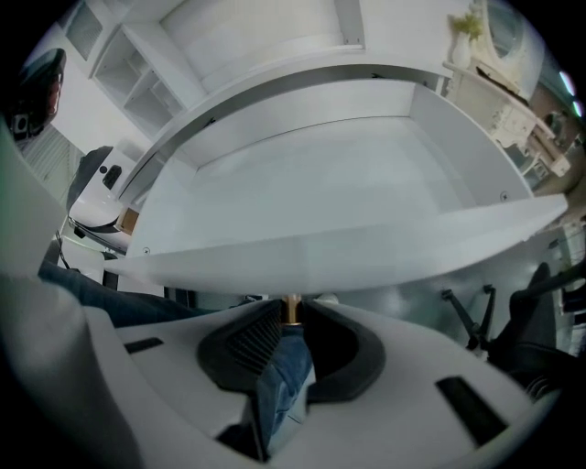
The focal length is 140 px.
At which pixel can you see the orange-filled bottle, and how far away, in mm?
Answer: There isn't an orange-filled bottle in this view.
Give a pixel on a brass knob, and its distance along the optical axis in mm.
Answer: (291, 309), 103 millimeters
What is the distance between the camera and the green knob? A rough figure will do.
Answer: I can't find the green knob in this picture.
